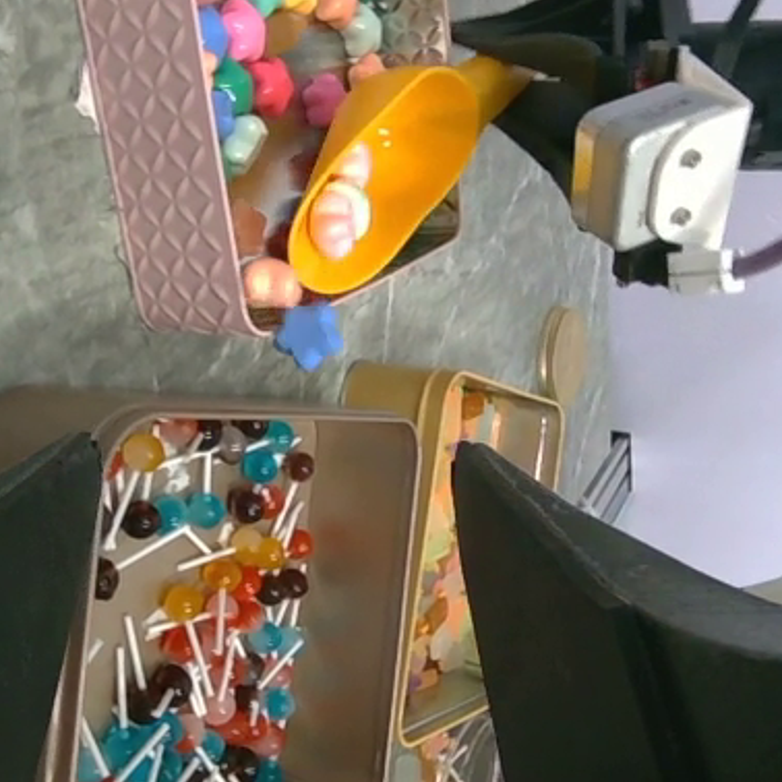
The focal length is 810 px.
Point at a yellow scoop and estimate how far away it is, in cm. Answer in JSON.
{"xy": [418, 116], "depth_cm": 32.0}
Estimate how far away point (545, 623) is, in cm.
9.3
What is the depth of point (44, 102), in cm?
25.4
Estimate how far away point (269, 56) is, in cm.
33.3
